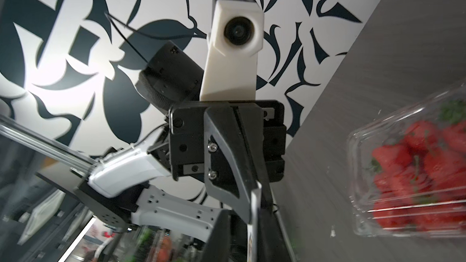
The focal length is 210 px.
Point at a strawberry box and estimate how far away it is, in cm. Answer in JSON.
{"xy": [449, 163], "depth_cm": 23.0}
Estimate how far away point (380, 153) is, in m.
0.311
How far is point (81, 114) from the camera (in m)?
0.658
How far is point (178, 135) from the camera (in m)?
0.158
